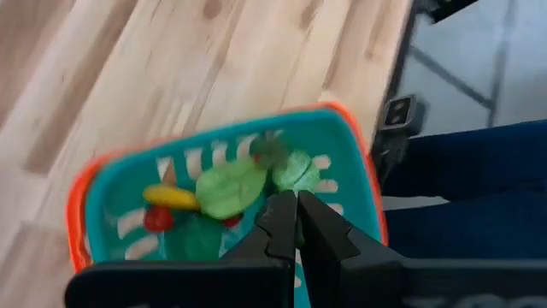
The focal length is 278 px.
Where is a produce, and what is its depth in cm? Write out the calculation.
Location: (229, 190)
Opposite edges: (196, 201), (265, 177)
Apparent span = √((265 - 196)² + (201 - 177)²) = 73 px
True span ≈ 7.0 cm
Distance = focal length · true span / apparent span = 278 · 7.0 / 73 = 26.7 cm
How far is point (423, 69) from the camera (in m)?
1.71
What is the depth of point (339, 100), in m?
0.36
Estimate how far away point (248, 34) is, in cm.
31.8
